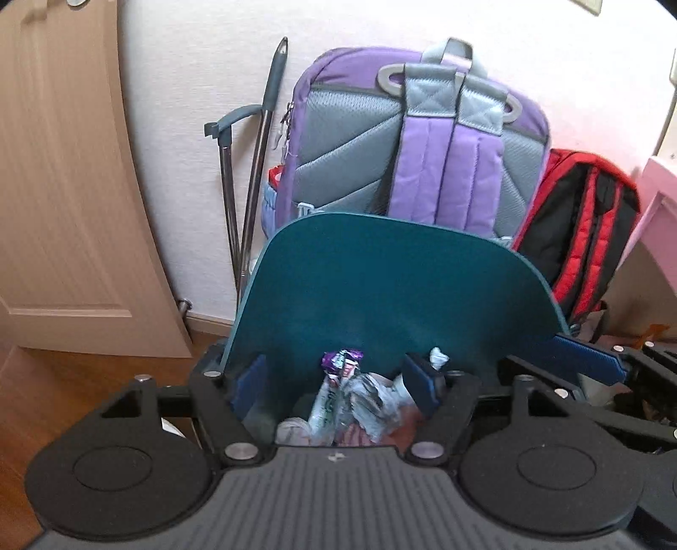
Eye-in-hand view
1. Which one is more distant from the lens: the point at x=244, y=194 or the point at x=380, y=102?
My answer is the point at x=244, y=194.
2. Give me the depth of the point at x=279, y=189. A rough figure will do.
Around 37 centimeters.
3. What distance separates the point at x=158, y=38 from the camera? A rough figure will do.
34 centimeters from the camera.
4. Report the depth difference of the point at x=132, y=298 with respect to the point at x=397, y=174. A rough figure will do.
Just about 34 centimeters.
